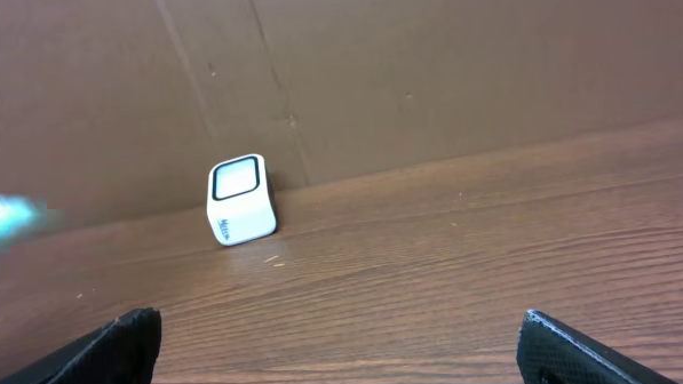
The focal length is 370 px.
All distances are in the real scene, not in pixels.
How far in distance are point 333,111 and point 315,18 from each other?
0.139 m

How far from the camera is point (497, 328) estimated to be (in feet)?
0.986

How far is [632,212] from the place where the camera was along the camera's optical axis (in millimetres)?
388

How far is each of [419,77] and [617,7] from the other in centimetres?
26.7

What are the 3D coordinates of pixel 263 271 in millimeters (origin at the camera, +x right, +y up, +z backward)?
(-96, -98, -457)

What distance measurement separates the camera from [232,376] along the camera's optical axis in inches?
12.71

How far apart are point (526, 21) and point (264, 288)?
0.495 meters

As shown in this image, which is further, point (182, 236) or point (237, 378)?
point (182, 236)

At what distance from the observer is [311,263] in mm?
447

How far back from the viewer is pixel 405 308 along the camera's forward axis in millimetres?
345

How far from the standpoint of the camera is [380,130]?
60.6 cm

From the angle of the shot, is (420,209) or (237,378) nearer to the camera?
(237,378)

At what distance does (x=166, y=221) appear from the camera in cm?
68.2

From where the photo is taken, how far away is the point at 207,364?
344 millimetres

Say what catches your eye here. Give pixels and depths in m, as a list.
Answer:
- brown cardboard wall (433, 69): 0.553 m
- scanner (239, 200): 0.516 m

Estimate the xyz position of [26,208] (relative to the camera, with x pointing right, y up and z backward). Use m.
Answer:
(-0.668, -0.035, -0.771)

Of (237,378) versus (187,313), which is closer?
(237,378)

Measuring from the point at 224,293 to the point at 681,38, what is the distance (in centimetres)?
68.0
